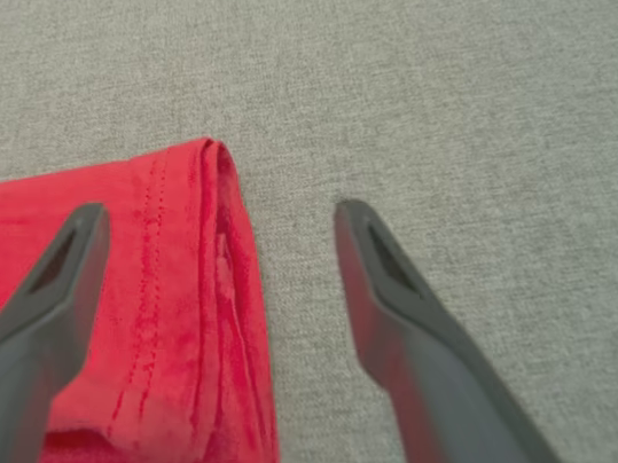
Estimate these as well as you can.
Prompt: Say the depth of point column 10, row 132.
Response: 0.203m

Prompt: Estimate how far point column 23, row 87 lies from point column 575, row 38 in the physical scene.
Response: 0.215m

Prompt: Tell me if point column 523, row 273 is farther away than point column 137, row 132.
Response: nope

Prompt: Point column 294, row 86 — depth?
Response: 0.209m

